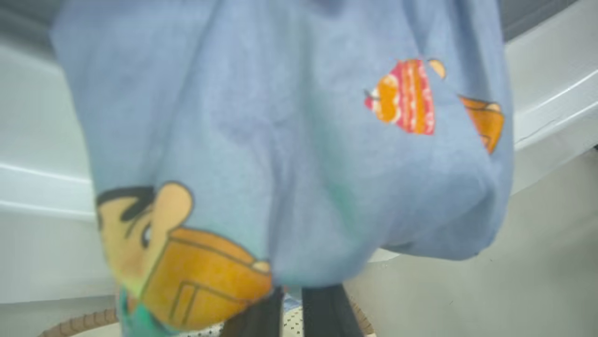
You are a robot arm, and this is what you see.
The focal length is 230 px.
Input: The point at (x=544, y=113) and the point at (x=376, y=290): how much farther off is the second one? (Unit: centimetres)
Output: around 24.5 centimetres
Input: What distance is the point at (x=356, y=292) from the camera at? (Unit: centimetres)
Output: around 36.8 centimetres
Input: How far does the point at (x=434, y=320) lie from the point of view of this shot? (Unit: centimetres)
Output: around 37.9 centimetres
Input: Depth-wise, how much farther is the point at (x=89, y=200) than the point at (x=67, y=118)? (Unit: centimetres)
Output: around 3.1 centimetres
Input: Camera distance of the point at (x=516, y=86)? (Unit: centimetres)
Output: around 12.3 centimetres
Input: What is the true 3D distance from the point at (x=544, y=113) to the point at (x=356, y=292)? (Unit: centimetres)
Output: around 34.0 centimetres
